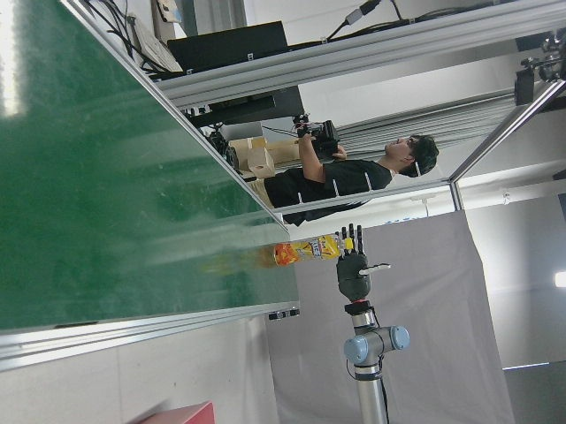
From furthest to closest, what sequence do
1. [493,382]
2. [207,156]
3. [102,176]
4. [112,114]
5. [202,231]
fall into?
[493,382] > [207,156] > [202,231] > [112,114] > [102,176]

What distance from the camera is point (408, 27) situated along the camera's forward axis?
26.12 inches

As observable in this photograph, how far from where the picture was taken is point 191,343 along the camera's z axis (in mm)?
963

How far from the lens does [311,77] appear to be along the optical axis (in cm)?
70.6

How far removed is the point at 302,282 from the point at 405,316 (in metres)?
0.455

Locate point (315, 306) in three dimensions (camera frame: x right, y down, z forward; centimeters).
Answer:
(13.5, 41.2, 176.4)

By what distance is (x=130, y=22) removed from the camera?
1114 mm

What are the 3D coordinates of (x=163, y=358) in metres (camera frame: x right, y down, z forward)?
(-0.243, 0.294, 0.818)

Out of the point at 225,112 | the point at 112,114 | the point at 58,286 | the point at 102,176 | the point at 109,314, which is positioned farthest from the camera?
the point at 225,112

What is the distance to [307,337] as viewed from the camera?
5.725ft

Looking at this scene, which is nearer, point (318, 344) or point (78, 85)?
point (78, 85)

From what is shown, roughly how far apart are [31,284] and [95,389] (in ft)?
1.446

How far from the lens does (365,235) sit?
1797 mm

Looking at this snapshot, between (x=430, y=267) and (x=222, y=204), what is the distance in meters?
1.289

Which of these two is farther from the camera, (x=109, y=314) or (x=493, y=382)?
(x=493, y=382)

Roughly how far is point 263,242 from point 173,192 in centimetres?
55.9

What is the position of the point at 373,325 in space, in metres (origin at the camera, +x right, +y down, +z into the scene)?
(0.295, 0.376, 1.347)

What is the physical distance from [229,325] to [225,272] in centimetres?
70.4

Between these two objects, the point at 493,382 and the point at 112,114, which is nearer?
the point at 112,114

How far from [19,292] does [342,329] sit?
1.617m

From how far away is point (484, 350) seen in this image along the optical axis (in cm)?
163.5

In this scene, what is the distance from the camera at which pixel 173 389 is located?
2.750 feet

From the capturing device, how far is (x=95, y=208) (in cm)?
31.4
